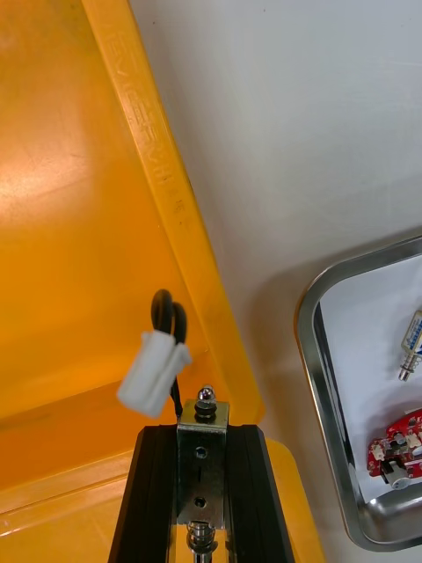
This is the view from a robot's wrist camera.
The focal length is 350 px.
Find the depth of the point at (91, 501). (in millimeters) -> Maybe 195 millimeters.
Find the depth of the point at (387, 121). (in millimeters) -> Maybe 210 millimeters.
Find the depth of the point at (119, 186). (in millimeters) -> Maybe 208 millimeters.
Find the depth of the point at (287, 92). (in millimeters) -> Maybe 201 millimeters.
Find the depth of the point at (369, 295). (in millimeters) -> Maybe 240 millimeters.
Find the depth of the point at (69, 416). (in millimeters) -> Maybe 231 millimeters.
